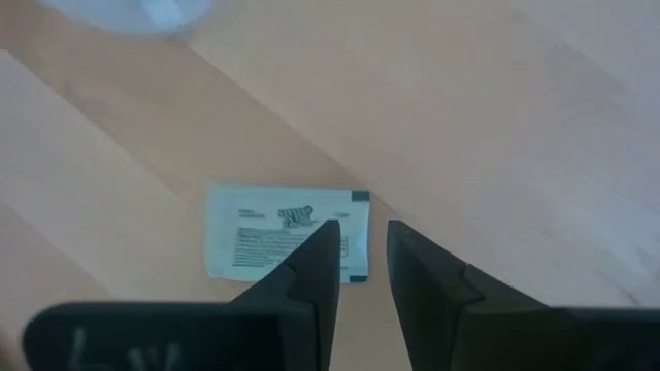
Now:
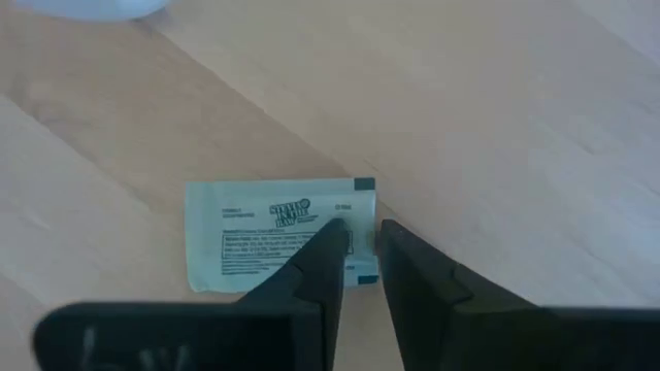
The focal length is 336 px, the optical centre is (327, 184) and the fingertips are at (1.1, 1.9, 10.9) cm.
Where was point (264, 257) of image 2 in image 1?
[270, 253]
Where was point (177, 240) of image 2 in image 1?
[200, 233]
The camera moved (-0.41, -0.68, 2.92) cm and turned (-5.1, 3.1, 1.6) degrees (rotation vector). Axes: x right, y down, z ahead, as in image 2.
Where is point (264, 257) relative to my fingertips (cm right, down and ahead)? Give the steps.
In image 1: (270, 253)
Lens distortion: small
Corrected for the turn = (270, 253) rotated by (5.1, -3.1, -1.6) degrees = (254, 225)
Shift in y = 225 - 257 = -32 px
Pixels from centre = 225 - 184 = 41 px
Depth = (focal length * move down - pixels from centre * move ahead) / shift = (336 * (-0.68) - 41 * 2.92) / (-32) = (-228.48 - 119.72) / (-32) = -348.2 / (-32) = 10.9 cm
Right of the camera = (x - centre x) * depth / focal length = (264 - 327) * 10.9 / 336 = -2.0 cm
Down from the camera = (y - centre y) * depth / focal length = (257 - 184) * 10.9 / 336 = 2.4 cm
From the fingertips = (right, down, depth) - fingertips = (-2.0, 2.4, 10.9) - (1.1, 1.9, 10.9) = (-3.1, 0.5, 0.0) cm
Between the fingers? maybe
